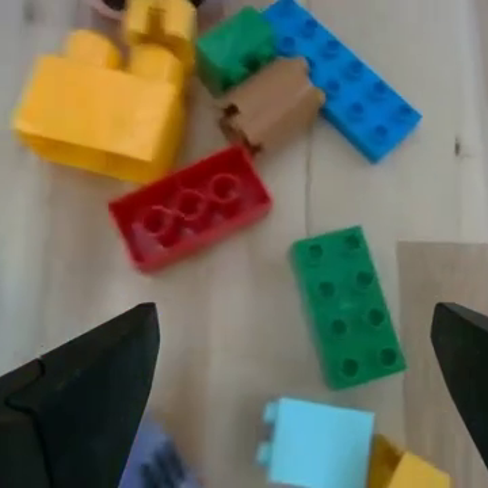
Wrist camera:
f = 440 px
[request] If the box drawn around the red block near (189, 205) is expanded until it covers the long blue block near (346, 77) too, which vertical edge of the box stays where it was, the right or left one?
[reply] left
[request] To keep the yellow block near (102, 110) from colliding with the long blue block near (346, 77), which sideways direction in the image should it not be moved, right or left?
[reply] right
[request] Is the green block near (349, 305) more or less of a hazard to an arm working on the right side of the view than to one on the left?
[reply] more
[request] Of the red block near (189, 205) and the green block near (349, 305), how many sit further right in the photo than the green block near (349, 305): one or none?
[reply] none
